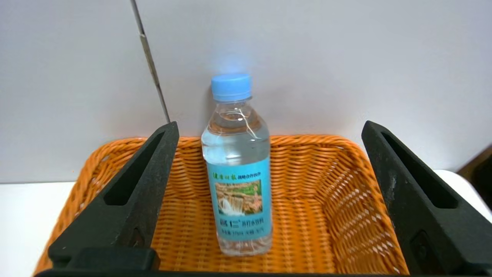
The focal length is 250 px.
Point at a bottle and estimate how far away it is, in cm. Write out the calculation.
Location: (236, 135)
Opposite edges: (207, 167), (269, 162)
Apparent span = √((269 - 207)² + (167 - 162)²) = 62 px
Physical span ≈ 5.6 cm
Depth = focal length × physical span / apparent span = 250 × 5.6 / 62 = 22.6 cm
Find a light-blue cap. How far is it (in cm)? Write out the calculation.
Location: (231, 85)
Opposite edges: (211, 88), (250, 86)
Apparent span = √((250 - 211)² + (88 - 86)²) = 39 px
Physical span ≈ 3.6 cm
Depth = focal length × physical span / apparent span = 250 × 3.6 / 39 = 23.1 cm
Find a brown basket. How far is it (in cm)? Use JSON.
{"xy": [335, 239], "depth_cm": 27.9}
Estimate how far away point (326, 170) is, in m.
0.30
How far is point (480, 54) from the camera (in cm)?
24.4
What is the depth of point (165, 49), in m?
0.22
